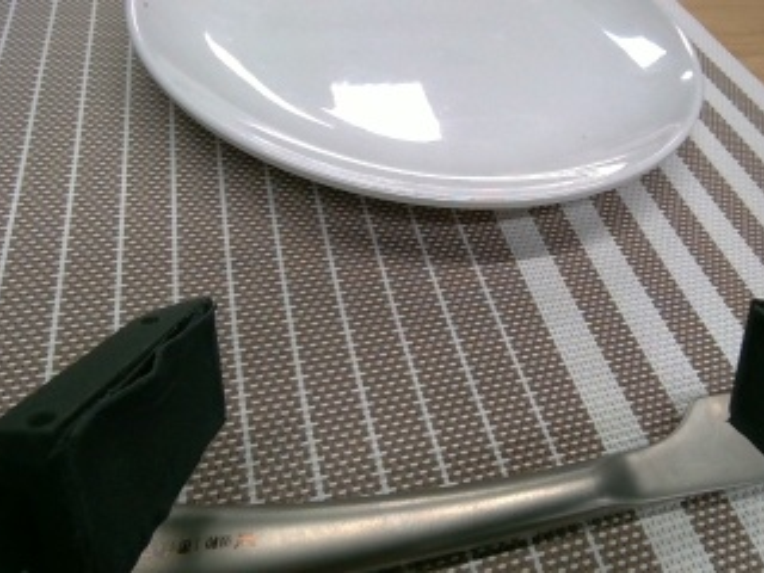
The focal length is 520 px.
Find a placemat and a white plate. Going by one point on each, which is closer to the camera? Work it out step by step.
Placemat: pixel (461, 344), depth ≈ 12.8 cm
White plate: pixel (483, 103), depth ≈ 18.4 cm
Depths: 12.8 < 18.4
Answer: placemat
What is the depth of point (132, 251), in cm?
13.0
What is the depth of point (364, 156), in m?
0.15
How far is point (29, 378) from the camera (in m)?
0.11
